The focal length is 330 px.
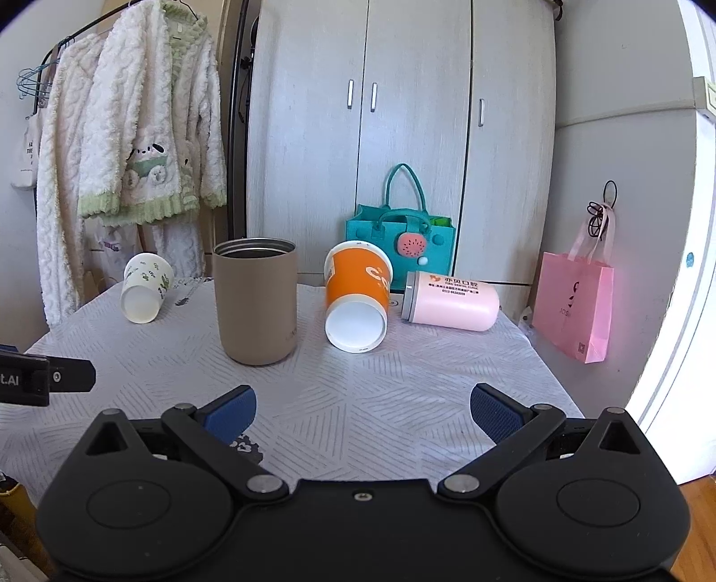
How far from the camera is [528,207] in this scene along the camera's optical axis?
3.351 ft

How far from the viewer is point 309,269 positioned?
106.5cm

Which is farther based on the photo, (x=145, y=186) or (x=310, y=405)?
(x=145, y=186)

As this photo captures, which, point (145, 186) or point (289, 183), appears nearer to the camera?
point (145, 186)

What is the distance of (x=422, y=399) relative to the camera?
0.263 meters

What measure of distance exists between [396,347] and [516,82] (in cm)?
106.7

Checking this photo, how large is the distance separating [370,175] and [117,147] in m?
0.714

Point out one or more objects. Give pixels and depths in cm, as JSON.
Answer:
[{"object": "orange paper cup", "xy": [356, 297], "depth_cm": 30.2}, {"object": "pink tumbler", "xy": [449, 300], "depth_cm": 35.8}, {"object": "tan metal cup", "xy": [255, 301], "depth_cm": 25.5}, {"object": "pink bag", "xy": [575, 309], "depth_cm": 77.0}, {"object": "teal bag", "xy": [399, 243], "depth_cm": 82.4}]

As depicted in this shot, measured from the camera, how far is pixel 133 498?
0.140 ft

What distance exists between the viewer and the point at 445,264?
88.4cm

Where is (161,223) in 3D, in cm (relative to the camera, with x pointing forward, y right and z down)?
(91.1, -64.2, -28.6)

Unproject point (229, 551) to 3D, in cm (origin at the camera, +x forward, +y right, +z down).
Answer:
(3.8, -2.0, 3.6)

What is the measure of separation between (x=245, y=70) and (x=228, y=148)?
0.473 metres

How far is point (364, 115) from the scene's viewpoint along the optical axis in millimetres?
878

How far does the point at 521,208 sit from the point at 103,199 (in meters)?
1.213

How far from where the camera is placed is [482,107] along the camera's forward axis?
0.873m

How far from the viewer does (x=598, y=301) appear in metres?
0.666

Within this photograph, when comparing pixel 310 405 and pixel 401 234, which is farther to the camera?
pixel 401 234
